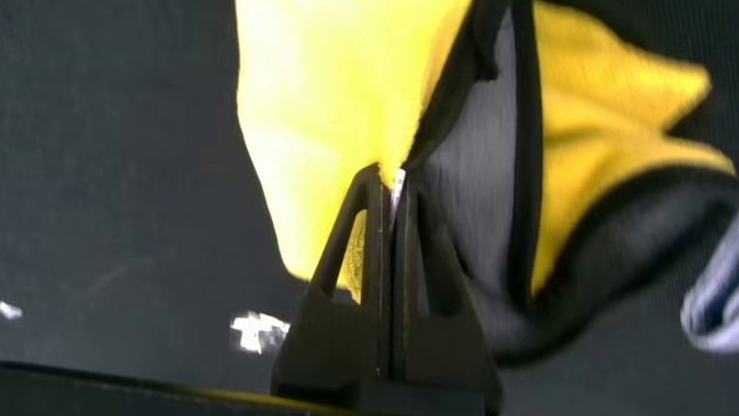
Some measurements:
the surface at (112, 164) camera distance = 8 inches
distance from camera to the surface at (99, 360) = 11 inches
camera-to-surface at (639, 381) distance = 11 inches
